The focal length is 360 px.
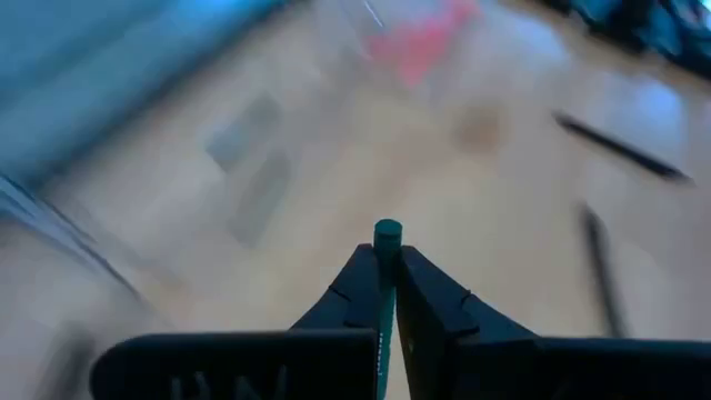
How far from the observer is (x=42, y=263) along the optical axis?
26.8 centimetres

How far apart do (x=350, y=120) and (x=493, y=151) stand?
0.492 feet

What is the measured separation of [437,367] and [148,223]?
0.294 m

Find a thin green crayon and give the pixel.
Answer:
(386, 291)

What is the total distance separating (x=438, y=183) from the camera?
1.121ft

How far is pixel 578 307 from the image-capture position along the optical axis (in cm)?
29.8

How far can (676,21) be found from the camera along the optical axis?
1.490 ft

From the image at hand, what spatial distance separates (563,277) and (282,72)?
0.339 m

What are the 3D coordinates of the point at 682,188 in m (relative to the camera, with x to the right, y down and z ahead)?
(0.338, -0.016, 0.372)

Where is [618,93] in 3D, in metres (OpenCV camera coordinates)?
(0.315, -0.134, 0.432)

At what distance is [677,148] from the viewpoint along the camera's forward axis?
39.9 centimetres

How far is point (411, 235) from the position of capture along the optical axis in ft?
1.028

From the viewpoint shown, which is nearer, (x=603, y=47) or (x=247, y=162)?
(x=247, y=162)

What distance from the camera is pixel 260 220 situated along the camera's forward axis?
0.305 meters

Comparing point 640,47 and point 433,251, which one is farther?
point 640,47

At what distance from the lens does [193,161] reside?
32.4 centimetres

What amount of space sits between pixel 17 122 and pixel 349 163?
0.296 metres

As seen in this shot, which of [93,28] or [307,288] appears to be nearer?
[307,288]
